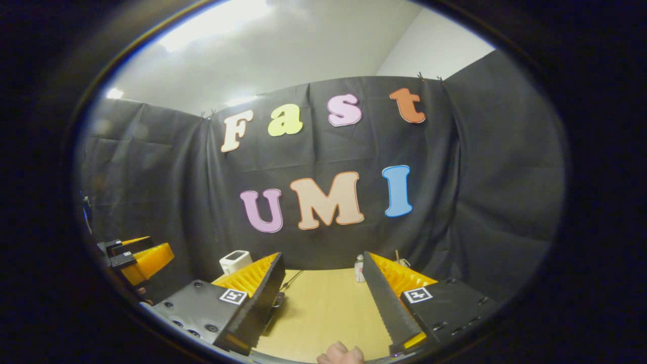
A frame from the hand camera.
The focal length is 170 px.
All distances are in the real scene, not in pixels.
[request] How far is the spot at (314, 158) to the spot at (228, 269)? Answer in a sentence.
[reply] A string stretched from the spot at (314, 158) to the spot at (228, 269) would measure 87.4 centimeters.
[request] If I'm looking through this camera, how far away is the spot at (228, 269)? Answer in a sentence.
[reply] The spot at (228, 269) appears at a camera distance of 67.3 centimeters.
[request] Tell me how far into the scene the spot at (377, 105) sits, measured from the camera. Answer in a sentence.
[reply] The camera sees the spot at (377, 105) at a depth of 81.9 centimeters.
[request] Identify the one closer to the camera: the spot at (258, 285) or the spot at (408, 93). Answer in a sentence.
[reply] Between the spot at (258, 285) and the spot at (408, 93), the lens is nearest to the spot at (258, 285).
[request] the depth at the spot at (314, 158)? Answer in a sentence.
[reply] The distance between the lens and the spot at (314, 158) is 86.7 centimeters.
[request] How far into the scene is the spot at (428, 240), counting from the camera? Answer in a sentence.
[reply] The distance from the camera to the spot at (428, 240) is 80.7 centimeters.
